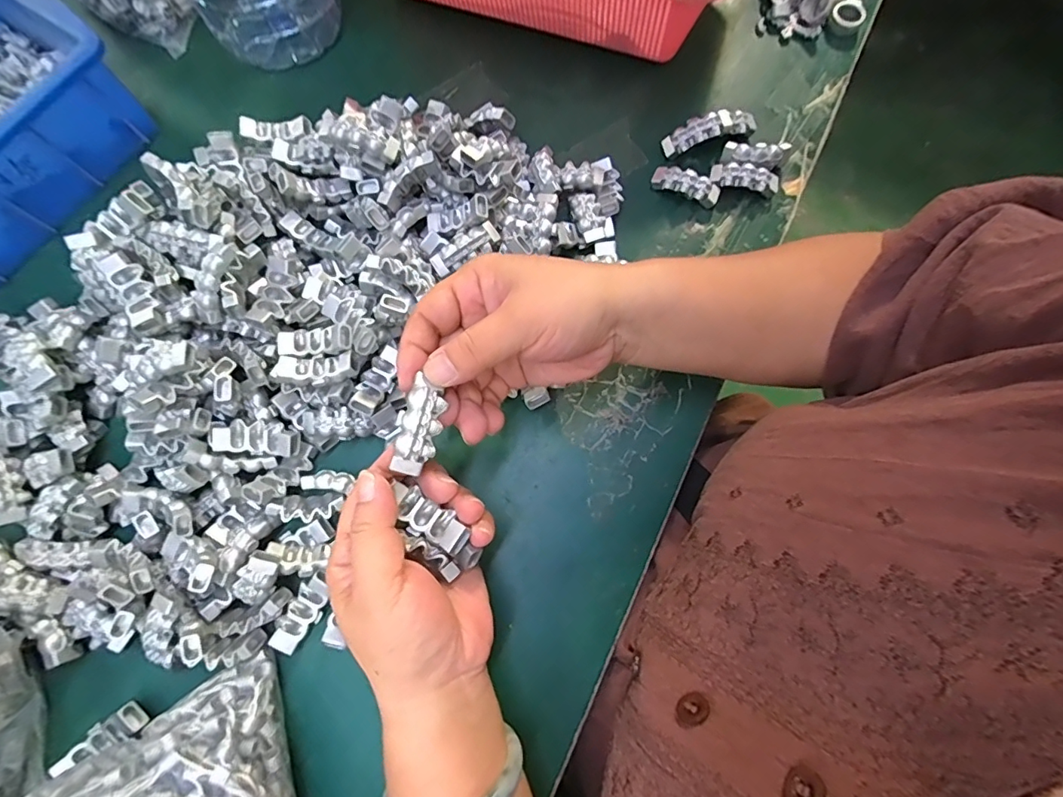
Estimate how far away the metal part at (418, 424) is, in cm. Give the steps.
Endpoints: (423, 373), (394, 474)
Physical size: about 4.9 cm
Size in the image = sqrt((423 - 394)^2 + (474 - 373)^2) = 105 px
Focal length: about 490 px
Distance from the camera = focal length * physical size / size in the image = 490 * 4.9 / 105 = 22.9 cm
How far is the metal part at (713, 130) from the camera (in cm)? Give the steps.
Endpoints: (660, 144), (753, 117)
Physical size: about 7.1 cm
Size in the image = sqrt((753 - 660)^2 + (144 - 117)^2) = 97 px
Distance from the camera = focal length * physical size / size in the image = 490 * 7.1 / 97 = 35.9 cm
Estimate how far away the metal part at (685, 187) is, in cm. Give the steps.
Endpoints: (654, 172), (719, 197)
Physical size: about 5.1 cm
Size in the image = sqrt((719 - 654)^2 + (197 - 172)^2) = 70 px
Distance from the camera = focal length * physical size / size in the image = 490 * 5.1 / 70 = 35.7 cm
